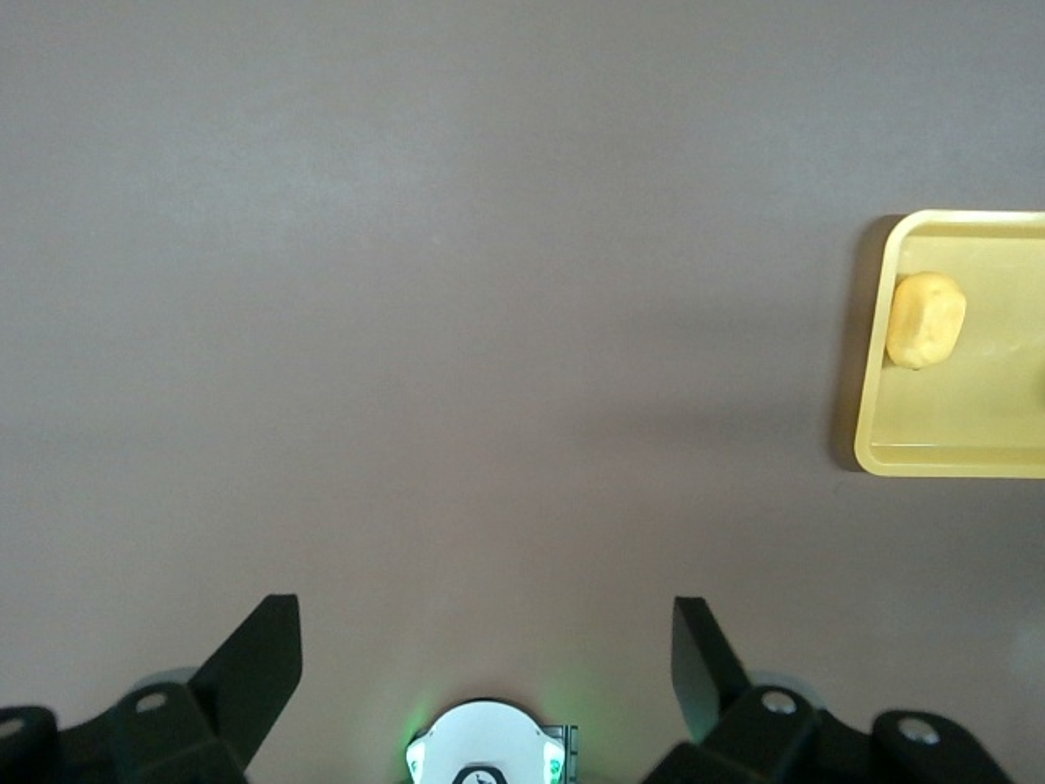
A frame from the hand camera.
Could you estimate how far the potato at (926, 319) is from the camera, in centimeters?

57.9 centimeters

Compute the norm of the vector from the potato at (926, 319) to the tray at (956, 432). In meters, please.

0.152 meters

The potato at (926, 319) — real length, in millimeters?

90 millimeters

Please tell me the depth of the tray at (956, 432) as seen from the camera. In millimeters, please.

652 millimeters

